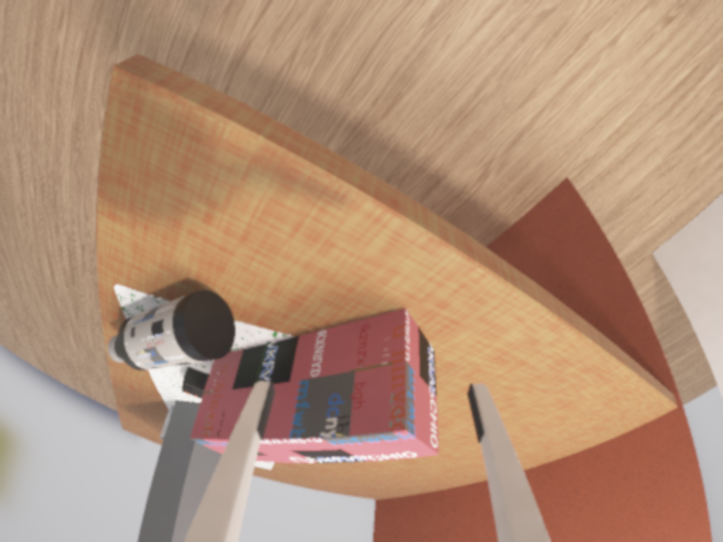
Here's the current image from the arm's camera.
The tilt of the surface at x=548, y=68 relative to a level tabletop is 0 deg.
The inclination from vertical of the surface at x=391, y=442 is 90 deg.
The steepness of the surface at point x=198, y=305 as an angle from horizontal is 90 deg.
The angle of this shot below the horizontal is 44 deg.
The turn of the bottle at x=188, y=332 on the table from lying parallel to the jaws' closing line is 25 deg.
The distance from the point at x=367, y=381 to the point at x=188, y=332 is 13 cm.
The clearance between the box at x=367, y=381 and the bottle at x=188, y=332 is 4 cm.
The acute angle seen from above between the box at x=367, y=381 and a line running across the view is 29 deg.
